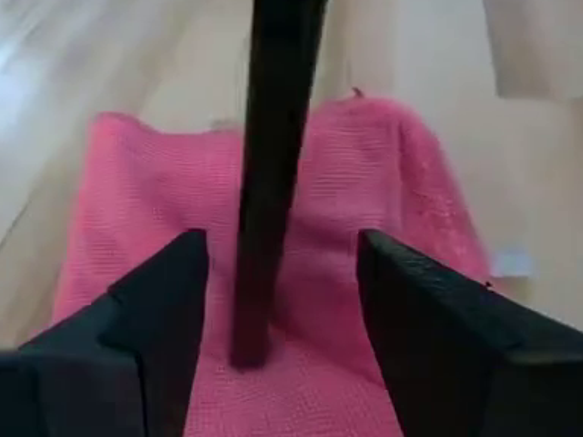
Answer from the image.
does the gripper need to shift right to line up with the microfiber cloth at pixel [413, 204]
yes
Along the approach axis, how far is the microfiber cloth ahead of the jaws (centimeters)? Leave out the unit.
7.3
